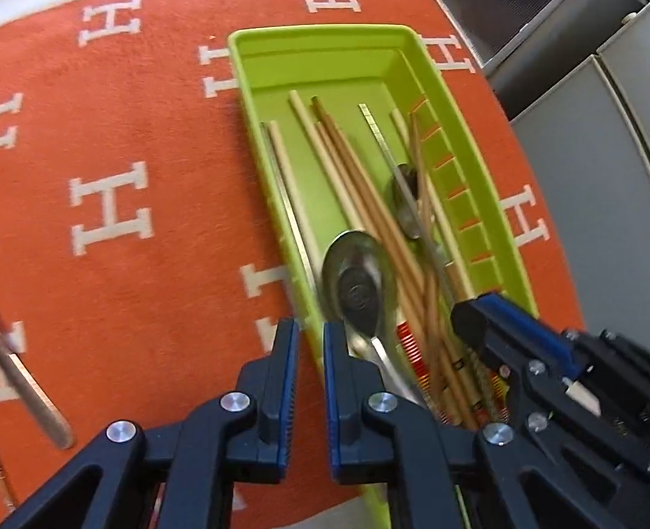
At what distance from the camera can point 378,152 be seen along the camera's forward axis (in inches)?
9.64

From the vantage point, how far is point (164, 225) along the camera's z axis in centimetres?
19.8

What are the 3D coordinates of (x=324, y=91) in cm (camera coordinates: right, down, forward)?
(0.0, -12.0, 24.2)

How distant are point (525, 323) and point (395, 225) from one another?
0.349 ft

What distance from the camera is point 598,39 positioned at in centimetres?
45.8

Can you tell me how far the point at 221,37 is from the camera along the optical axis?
231 millimetres

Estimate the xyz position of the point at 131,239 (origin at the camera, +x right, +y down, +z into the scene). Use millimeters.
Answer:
(-109, -12, 191)

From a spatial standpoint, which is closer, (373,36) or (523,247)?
(373,36)

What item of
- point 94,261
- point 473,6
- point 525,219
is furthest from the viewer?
point 473,6

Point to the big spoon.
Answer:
(358,283)

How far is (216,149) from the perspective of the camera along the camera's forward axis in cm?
21.5

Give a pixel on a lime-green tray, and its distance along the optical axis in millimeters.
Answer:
[325, 36], 203 millimeters

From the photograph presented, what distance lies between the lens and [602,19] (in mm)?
410

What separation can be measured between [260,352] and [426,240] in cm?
11.9

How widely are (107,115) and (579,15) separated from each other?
69.7 cm

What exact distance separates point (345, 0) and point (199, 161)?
20.4 centimetres

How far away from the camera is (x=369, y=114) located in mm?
244

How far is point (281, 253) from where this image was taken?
0.697 ft

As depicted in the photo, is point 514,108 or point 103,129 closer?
point 103,129
